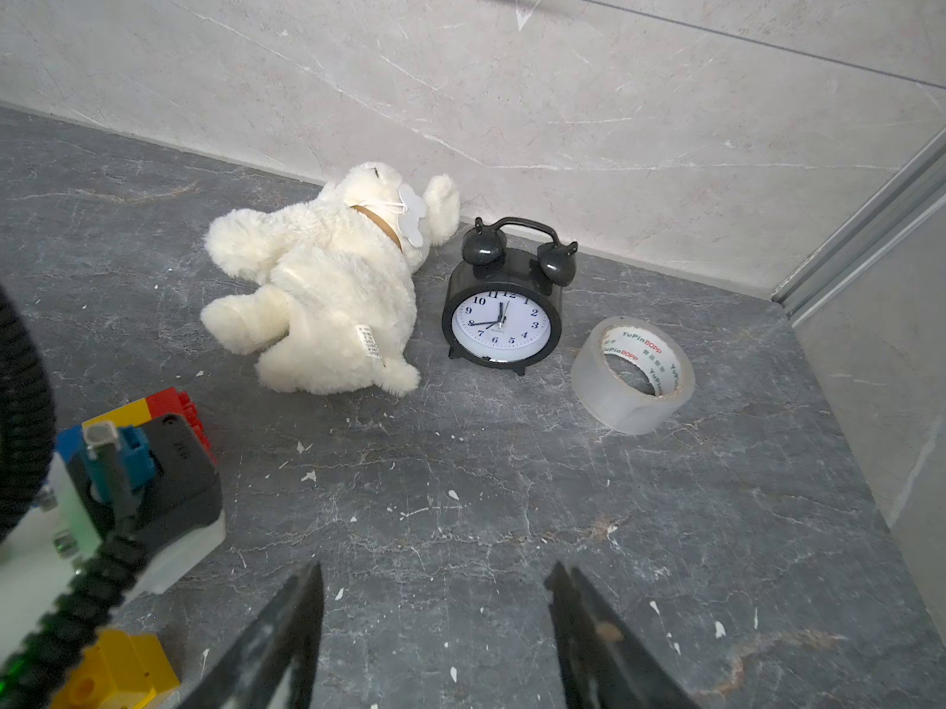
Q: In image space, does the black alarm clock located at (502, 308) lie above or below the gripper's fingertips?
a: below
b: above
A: b
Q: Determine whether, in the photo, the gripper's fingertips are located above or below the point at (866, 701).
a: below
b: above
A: b
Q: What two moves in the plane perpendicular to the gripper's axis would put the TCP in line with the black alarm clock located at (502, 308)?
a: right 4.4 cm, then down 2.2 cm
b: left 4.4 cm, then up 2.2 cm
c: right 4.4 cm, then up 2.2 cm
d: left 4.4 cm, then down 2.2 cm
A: a
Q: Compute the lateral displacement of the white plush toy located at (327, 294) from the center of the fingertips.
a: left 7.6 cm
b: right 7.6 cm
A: a
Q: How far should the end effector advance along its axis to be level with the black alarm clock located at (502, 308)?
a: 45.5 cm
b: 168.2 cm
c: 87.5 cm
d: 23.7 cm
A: d
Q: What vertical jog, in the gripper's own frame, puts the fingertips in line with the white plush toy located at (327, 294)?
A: up 0.7 cm
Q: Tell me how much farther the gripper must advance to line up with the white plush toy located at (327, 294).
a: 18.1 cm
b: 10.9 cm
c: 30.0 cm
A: a
